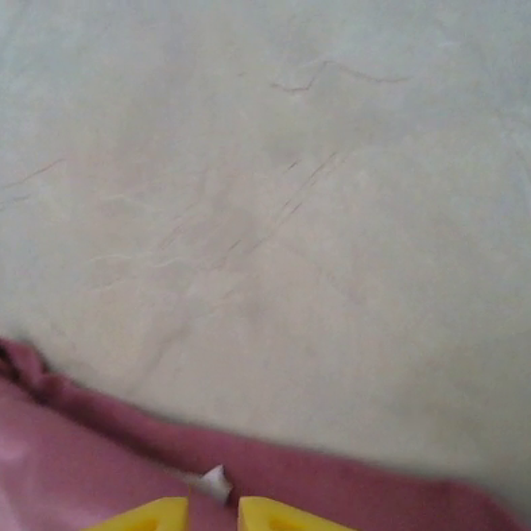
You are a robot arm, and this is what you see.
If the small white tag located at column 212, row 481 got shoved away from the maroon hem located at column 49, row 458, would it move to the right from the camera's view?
yes

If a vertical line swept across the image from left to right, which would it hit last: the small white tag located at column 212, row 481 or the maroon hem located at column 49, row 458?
the small white tag

